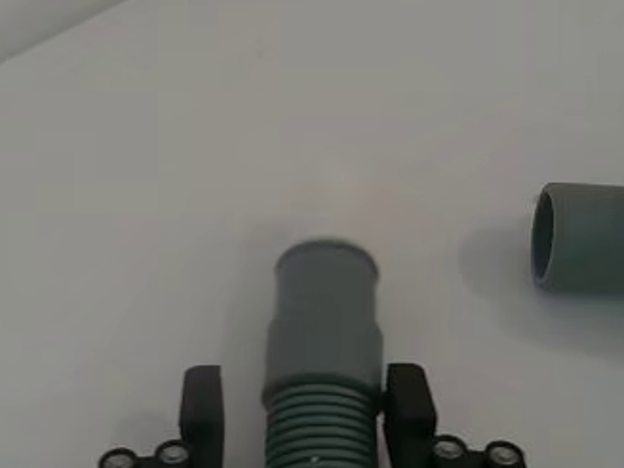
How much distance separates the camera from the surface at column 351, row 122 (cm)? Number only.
23.8

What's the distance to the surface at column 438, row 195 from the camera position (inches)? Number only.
8.5

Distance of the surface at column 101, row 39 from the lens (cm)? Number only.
29.0

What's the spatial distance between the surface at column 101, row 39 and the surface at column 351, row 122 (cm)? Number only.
11.3

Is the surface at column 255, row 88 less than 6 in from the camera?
nope

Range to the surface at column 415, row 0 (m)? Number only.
0.287

